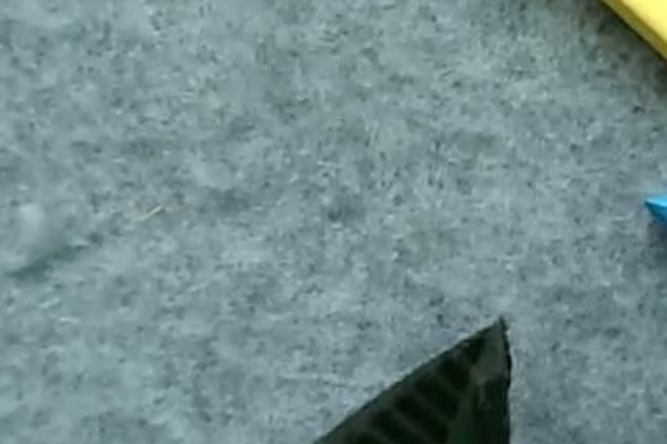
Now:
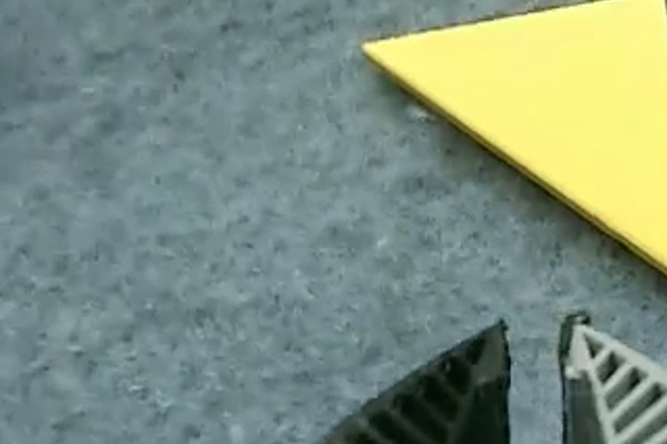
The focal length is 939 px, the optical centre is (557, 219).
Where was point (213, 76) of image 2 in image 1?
out of view
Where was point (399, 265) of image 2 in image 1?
[289, 4]
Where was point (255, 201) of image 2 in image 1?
out of view
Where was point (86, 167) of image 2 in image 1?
out of view
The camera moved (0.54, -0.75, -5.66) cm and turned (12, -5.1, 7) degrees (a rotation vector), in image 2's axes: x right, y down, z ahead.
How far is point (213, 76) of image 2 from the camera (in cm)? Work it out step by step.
Same point in image 1: out of view, so can't triangulate
Depth by eye ≈ 22.3 cm
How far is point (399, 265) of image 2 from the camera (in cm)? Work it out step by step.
Same point in image 1: (289, 4)
Lens distortion: small
Without the rotation = (289, 4) rotated by (-12, 5.1, -7) degrees = (371, 234)
Disparity in y = 234 - 265 = -31 px
Pixels from centre = 234 - 219 = 15 px
Depth = (focal length · move down - pixels from centre · move ahead) / disparity = (939 · (-0.75) - 15 · (-5.66)) / (-31) = (-704.25 - (-84.9)) / (-31) = -619.35 / (-31) = 20.0 cm
